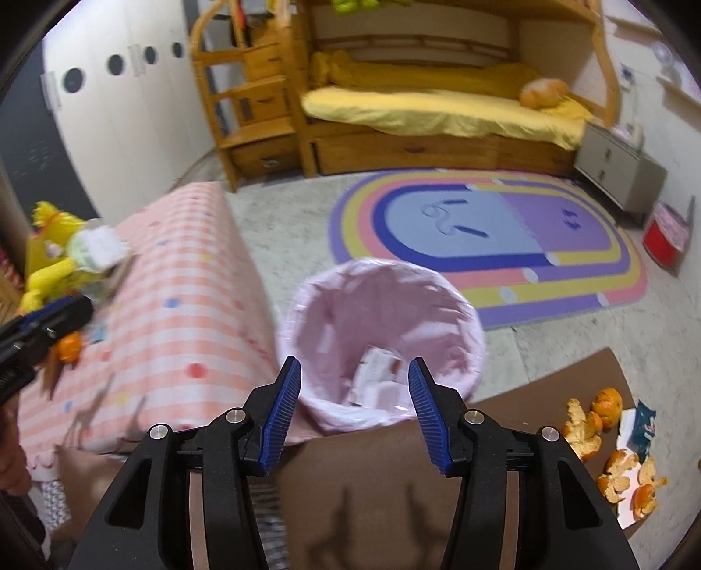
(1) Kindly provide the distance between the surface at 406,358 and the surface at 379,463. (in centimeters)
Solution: roughly 30.5 cm
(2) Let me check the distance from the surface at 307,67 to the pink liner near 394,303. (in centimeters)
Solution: It comes to 179.7 cm.
